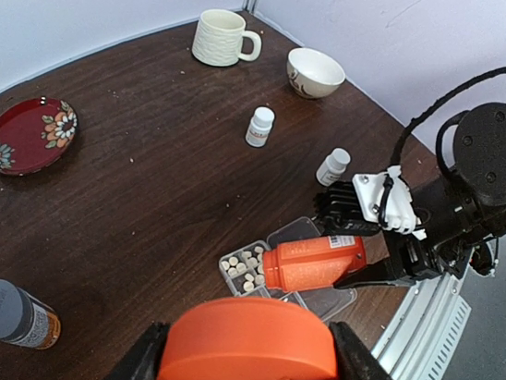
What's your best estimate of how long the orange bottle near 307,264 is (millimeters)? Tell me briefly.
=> At its longest, the orange bottle near 307,264 measures roughly 99mm.
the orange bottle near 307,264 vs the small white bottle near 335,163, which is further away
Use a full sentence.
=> Between the orange bottle near 307,264 and the small white bottle near 335,163, the greater distance from the camera belongs to the small white bottle.
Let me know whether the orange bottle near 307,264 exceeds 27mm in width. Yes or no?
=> Yes.
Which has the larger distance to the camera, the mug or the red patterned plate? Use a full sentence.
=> Of the mug and the red patterned plate, the more distant from the viewpoint is the mug.
